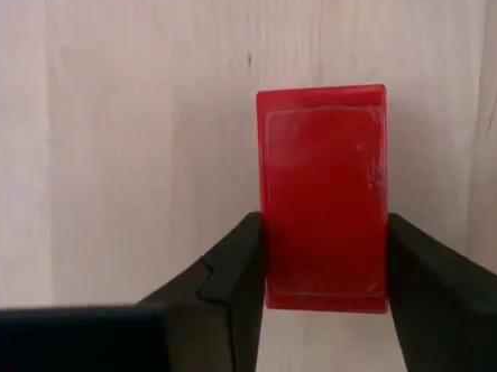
Am I right that the red block seen at (322, 123) is wider than 60 mm?
No.

Along whichever side is longest, how long is the red block seen at (322, 123)? No need to be exact.
It's 57 mm long.

What's the camera depth reading for the red block seen at (322, 123)? No need to be exact.
Somewhere near 90 mm.

